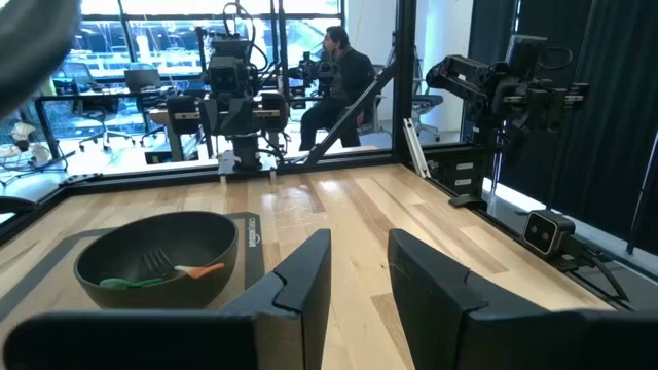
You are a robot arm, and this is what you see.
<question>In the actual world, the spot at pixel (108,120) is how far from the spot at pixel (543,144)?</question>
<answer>Around 13.7 feet.</answer>
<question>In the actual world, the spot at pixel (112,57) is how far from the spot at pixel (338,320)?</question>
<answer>Around 14.3 feet.</answer>
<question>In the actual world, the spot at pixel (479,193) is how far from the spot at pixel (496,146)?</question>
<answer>Around 0.4 feet.</answer>
